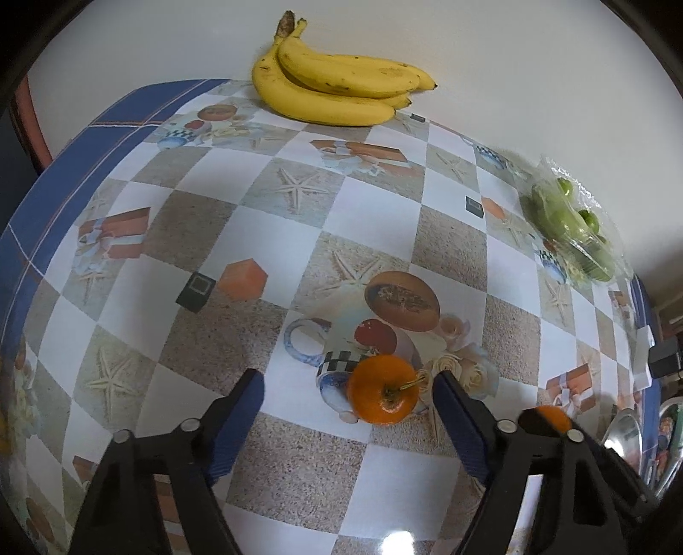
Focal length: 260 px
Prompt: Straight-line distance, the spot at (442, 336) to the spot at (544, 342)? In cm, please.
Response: 11.1

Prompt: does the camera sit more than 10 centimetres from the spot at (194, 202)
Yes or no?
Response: Yes.

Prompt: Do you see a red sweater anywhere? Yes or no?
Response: No.

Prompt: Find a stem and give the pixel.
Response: (410, 384)

